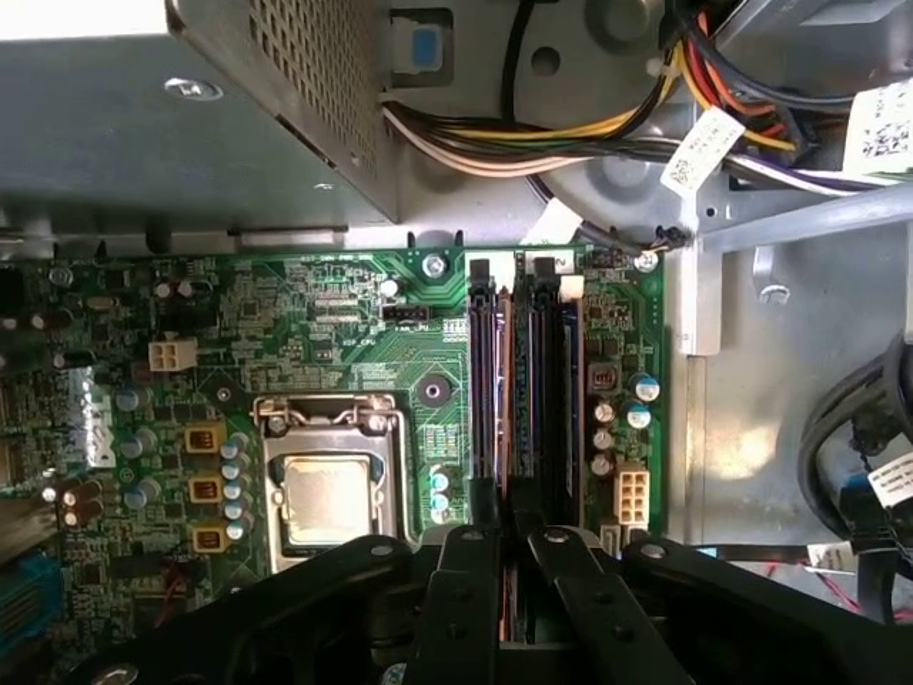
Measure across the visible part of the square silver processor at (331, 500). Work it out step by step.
Physical size ~ 3.0 cm
Edge pixels: (286, 500), (371, 500)
Size in the image = 371 - 286 = 85 px
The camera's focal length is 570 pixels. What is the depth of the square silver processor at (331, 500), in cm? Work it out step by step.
Depth = focal length * physical size / size in the image = 570 * 3.0 / 85 = 20.1 cm
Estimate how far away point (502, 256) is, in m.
0.187
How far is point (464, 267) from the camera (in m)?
0.194
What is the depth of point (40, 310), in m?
0.198
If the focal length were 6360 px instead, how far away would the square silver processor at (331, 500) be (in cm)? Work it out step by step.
Depth = focal length * physical size / size in the image = 6360 * 3.0 / 85 = 224.5 cm
